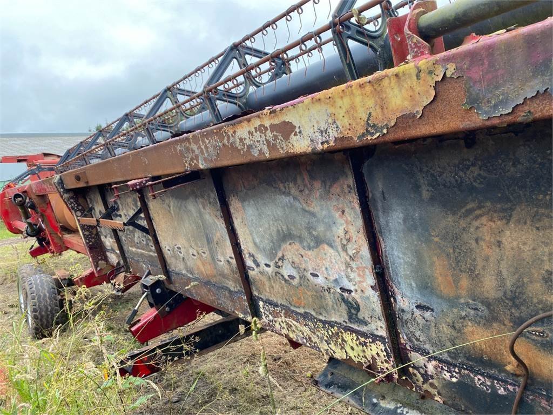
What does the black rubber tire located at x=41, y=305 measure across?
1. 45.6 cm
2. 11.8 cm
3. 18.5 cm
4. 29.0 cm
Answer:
4
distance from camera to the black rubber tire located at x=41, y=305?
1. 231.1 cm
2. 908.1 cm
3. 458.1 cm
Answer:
3
